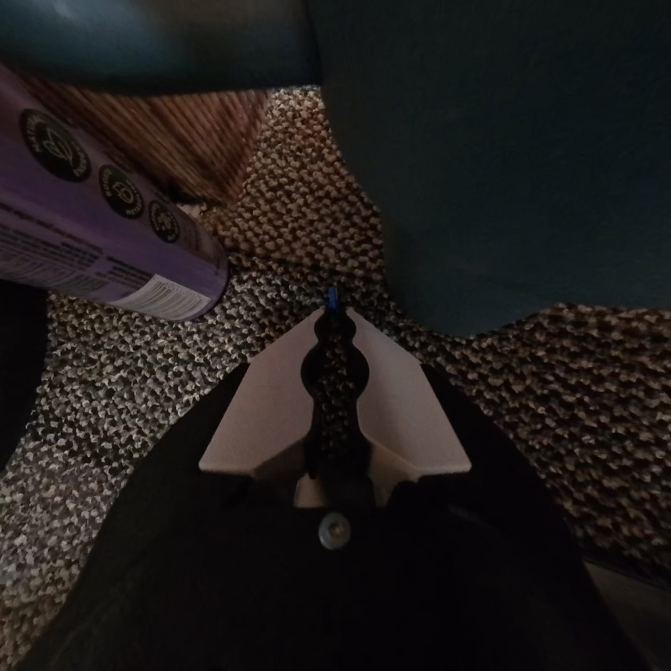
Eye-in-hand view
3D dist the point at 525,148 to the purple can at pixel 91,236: 11.8 centimetres
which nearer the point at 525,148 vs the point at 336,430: the point at 525,148
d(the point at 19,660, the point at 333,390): 23.2 centimetres
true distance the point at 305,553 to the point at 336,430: 10.1 centimetres
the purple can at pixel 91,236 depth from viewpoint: 9.1 centimetres
